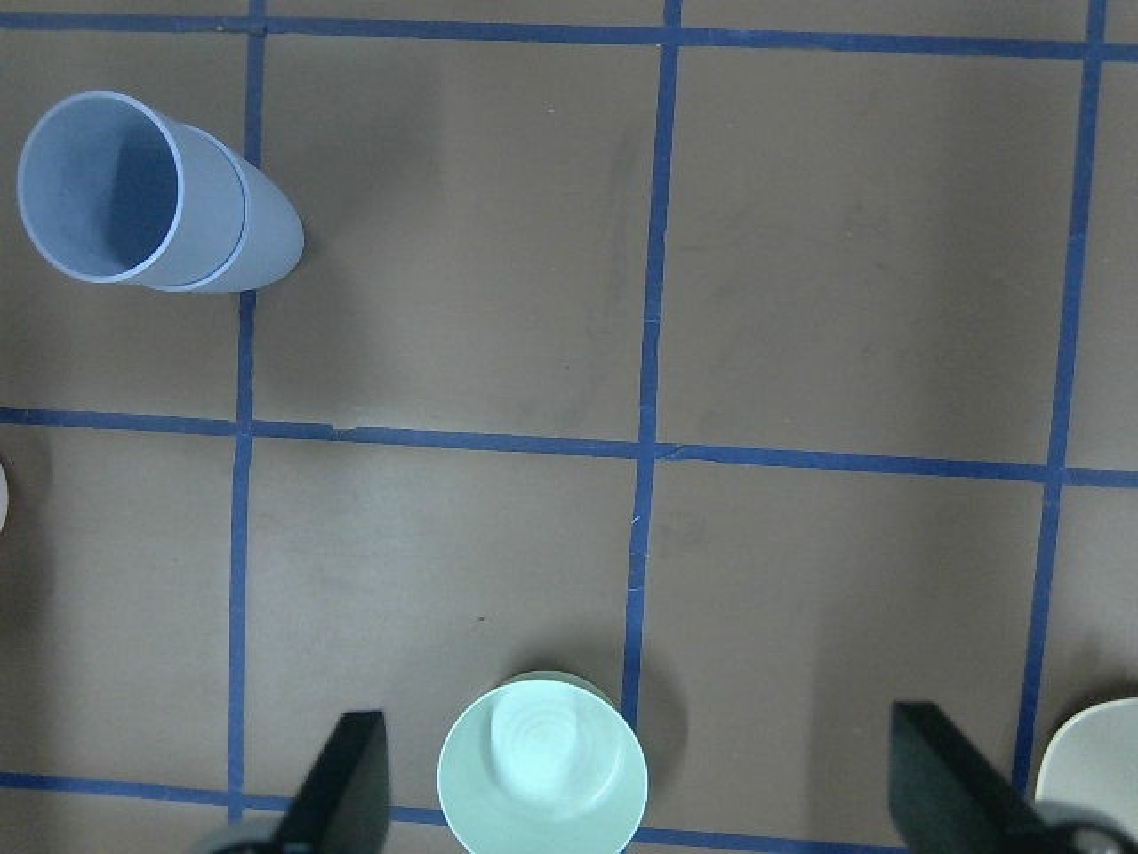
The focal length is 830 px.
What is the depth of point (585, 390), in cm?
49.0
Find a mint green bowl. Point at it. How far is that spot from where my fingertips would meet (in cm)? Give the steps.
Where the fingertips would meet: at (633, 725), depth ≈ 16.0 cm
Mint green bowl: at (543, 769), depth ≈ 50.9 cm
Ahead = object depth − fingertip depth = 50.9 − 16.0 = 34.9 cm
Right of the fingertips ≈ -3.0 cm
Down from the fingertips ≈ 15.3 cm
Distance = √(ahead² + right² + down²) = √(34.9² + (-3.0)² + 15.3²) = 38.2 cm
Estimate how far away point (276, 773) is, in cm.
52.1
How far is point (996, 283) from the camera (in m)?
0.470
